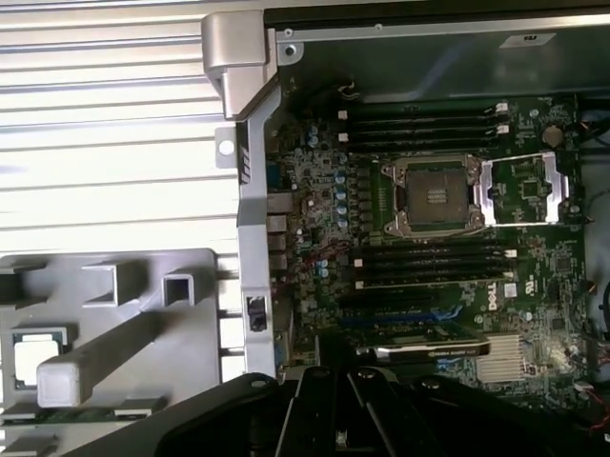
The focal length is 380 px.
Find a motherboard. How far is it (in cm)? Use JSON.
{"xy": [426, 221], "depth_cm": 35.7}
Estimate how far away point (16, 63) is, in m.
0.374
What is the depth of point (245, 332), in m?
0.210
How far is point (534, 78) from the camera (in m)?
0.317
